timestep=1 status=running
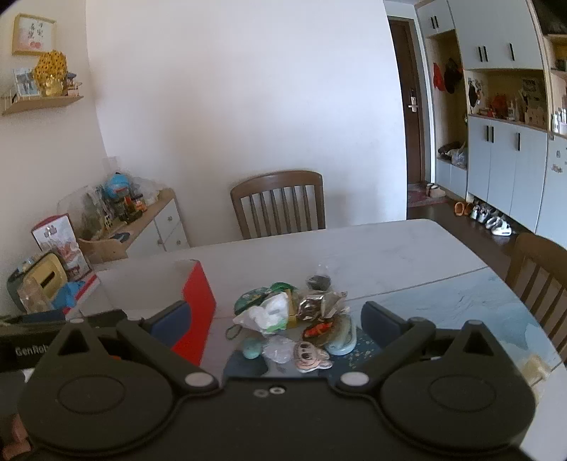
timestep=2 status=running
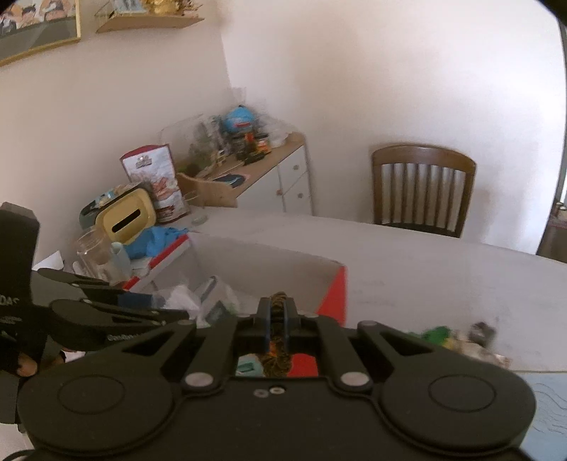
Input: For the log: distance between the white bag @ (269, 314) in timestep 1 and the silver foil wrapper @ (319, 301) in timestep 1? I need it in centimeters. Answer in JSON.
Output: {"value_cm": 10.9}
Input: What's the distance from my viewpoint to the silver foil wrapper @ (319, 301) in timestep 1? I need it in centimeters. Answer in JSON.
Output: {"value_cm": 41.2}
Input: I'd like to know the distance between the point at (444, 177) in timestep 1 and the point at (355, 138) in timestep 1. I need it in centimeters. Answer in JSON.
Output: {"value_cm": 195.1}
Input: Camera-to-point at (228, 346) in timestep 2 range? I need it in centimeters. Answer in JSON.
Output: {"value_cm": 7.3}
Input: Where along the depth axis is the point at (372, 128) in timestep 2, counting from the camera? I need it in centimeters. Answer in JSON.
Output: {"value_cm": 98.8}
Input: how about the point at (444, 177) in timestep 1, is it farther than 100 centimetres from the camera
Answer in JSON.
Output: {"value": true}
